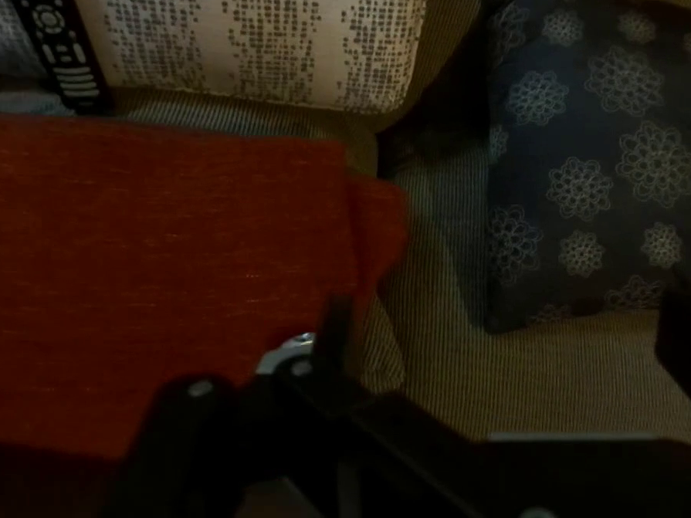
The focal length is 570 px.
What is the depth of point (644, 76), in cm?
71.0
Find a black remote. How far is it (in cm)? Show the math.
Pixel: (58, 18)
Endpoints: (34, 45), (81, 21)
Apparent size = √((81 − 34)² + (45 − 21)²) = 53 px
Physical size ≈ 5.4 cm
Depth = focal length × physical size / apparent size = 570 × 5.4 / 53 = 58.1 cm
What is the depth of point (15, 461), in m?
0.670
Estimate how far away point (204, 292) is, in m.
0.530
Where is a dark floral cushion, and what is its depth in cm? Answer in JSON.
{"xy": [645, 204], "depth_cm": 66.7}
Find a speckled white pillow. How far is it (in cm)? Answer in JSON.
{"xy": [281, 32], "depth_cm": 60.1}
